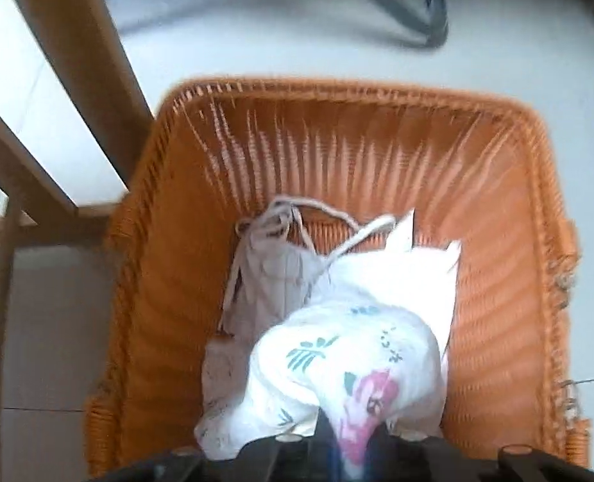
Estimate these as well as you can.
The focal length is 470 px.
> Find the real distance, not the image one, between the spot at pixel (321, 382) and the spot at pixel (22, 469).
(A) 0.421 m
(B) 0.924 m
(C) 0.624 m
A
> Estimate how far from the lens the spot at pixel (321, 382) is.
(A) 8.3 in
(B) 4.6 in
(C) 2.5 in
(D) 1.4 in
B
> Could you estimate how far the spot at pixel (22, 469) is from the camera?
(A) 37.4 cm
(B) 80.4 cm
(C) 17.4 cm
A
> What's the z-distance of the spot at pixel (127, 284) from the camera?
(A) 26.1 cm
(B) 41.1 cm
A
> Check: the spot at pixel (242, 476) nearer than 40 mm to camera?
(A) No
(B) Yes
A
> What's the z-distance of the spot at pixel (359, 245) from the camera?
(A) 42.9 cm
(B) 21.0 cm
A
